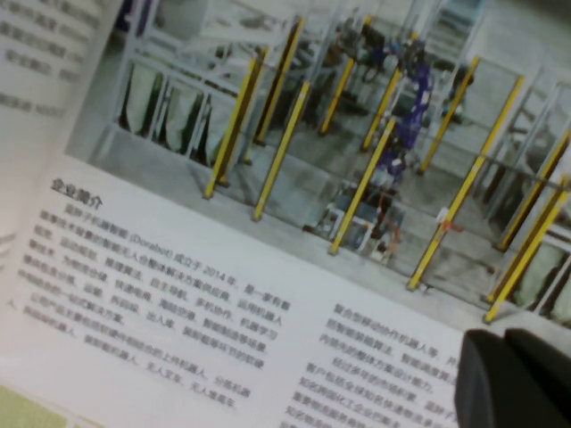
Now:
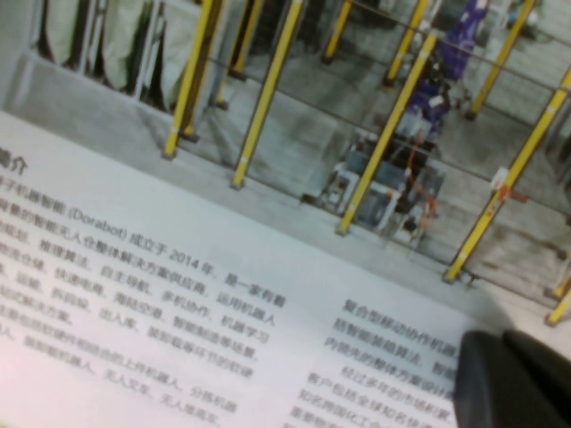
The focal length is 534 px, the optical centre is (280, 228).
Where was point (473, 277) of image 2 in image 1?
[428, 287]
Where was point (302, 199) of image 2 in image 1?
[304, 228]
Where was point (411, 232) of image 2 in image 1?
[382, 253]
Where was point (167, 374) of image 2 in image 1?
[196, 365]
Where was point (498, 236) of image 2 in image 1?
[444, 256]
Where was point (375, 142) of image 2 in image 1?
[355, 189]
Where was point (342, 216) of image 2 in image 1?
[332, 241]
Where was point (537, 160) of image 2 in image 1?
[468, 203]
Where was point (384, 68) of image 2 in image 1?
[360, 140]
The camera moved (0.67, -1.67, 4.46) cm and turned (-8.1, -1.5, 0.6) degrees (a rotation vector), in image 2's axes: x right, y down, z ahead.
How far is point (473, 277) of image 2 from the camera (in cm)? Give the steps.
Same point in image 1: (428, 287)
Lens distortion: small
Without the rotation = (428, 287) rotated by (8.1, 1.5, -0.6) degrees = (443, 210)
Shift in y = 210 - 277 = -67 px
Pixels from centre = 210 - 228 = -18 px
Depth = (focal length · move down - pixels from centre · move ahead) / shift = (534 · (-1.67) - (-18) · 4.46) / (-67) = (-891.78 - (-80.28)) / (-67) = -811.5 / (-67) = 12.1 cm
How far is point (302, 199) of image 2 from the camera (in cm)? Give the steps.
Same point in image 1: (304, 228)
Lens distortion: small
Without the rotation = (304, 228) rotated by (8.1, 1.5, -0.6) degrees = (318, 152)
Shift in y = 152 - 199 = -47 px
Pixels from centre = 152 - 228 = -76 px
Depth = (focal length · move down - pixels from centre · move ahead) / shift = (534 · (-1.67) - (-76) · 4.46) / (-47) = (-891.78 - (-338.96)) / (-47) = -552.82 / (-47) = 11.8 cm
